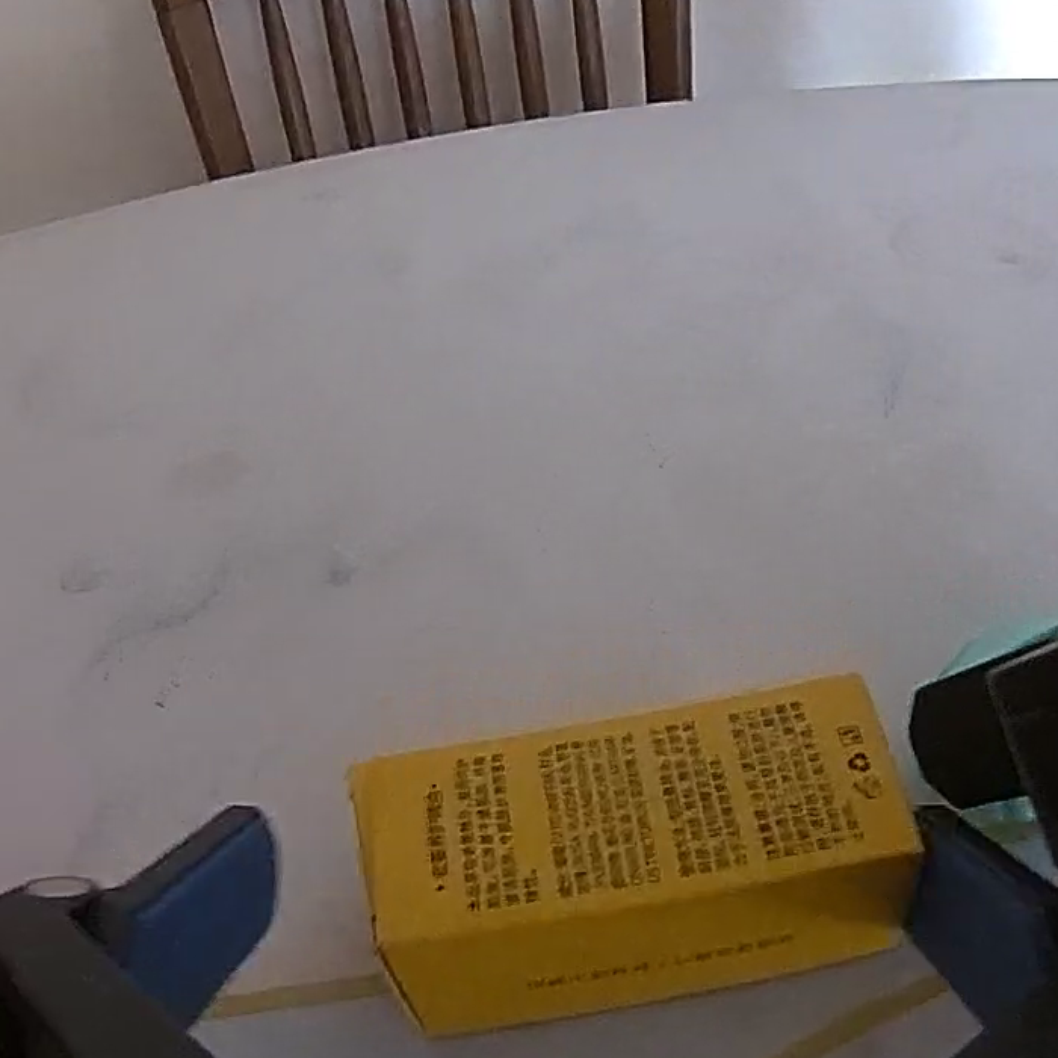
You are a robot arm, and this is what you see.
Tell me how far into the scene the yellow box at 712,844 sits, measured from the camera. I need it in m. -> 0.138 metres
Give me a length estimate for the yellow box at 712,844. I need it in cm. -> 6.9 centimetres
